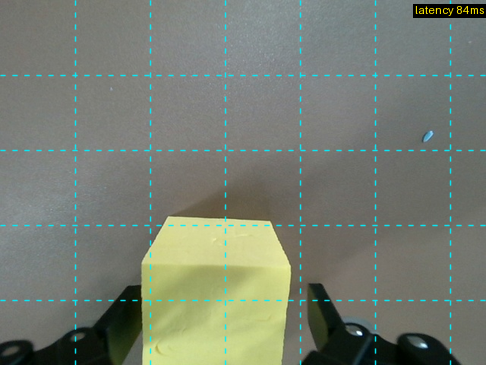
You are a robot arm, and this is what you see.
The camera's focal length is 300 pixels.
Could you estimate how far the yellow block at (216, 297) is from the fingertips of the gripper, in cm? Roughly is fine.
4 cm
